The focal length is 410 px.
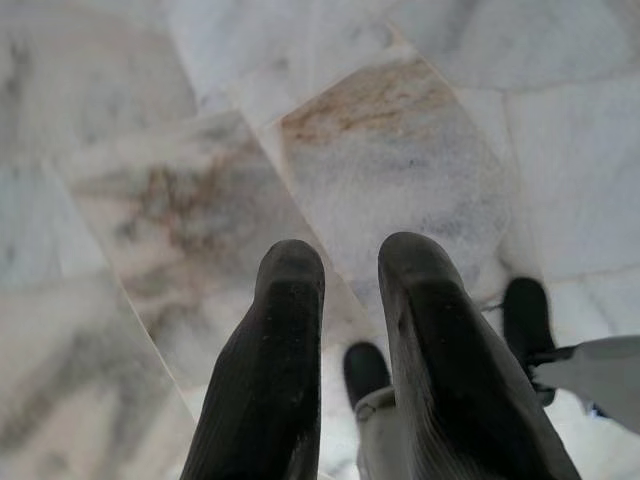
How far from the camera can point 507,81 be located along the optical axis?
675mm

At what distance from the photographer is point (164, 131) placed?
687 millimetres

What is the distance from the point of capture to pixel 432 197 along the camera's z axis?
66.2 centimetres

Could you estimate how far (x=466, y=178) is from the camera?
2.176 ft

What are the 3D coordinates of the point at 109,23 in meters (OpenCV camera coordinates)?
(-0.401, -0.403, 0.747)

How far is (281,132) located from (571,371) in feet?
1.770

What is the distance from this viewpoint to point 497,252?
2.142 feet

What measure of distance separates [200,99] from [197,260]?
10.85 inches

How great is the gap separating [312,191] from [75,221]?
1.320 feet

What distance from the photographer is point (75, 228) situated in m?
0.674

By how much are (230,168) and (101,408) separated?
17.49 inches

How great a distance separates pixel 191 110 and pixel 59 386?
50.6 centimetres

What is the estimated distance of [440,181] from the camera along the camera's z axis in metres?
0.664

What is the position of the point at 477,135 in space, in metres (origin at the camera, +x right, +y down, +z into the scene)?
(0.254, -0.173, 0.669)

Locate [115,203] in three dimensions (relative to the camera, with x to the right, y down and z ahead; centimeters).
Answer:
(-35.2, -6.1, 67.7)

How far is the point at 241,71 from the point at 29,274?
1.619ft

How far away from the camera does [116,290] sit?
66.4 centimetres

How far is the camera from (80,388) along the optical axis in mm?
654

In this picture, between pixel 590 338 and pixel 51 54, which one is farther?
pixel 51 54
